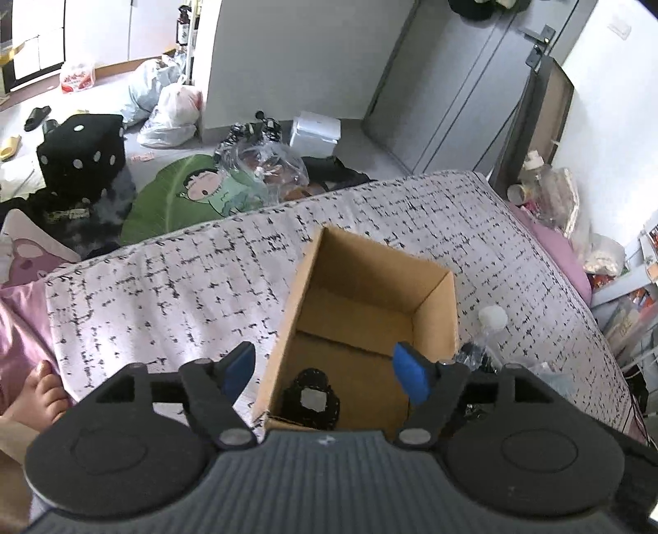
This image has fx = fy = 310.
pixel (220, 169) distance to camera: 1004mm.
front-most of pixel (155, 278), pixel (418, 212): Pixel (155, 278).
est. distance pixel (155, 278) to pixel (418, 212): 422mm.
